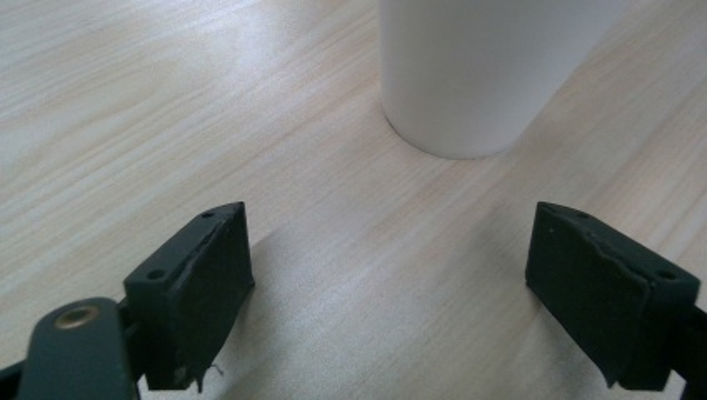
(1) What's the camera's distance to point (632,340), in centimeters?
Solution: It's 6.4 cm away.
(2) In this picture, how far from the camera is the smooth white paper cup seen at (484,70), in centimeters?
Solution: The camera is 9.4 cm from the smooth white paper cup seen at (484,70).
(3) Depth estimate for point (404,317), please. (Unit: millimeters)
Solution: Point (404,317) sits about 104 mm away.
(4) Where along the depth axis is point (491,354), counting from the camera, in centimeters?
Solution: Close to 9.9 cm.
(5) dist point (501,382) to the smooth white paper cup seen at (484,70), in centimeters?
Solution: approx 8.2 cm
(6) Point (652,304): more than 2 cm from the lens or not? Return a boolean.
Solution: true
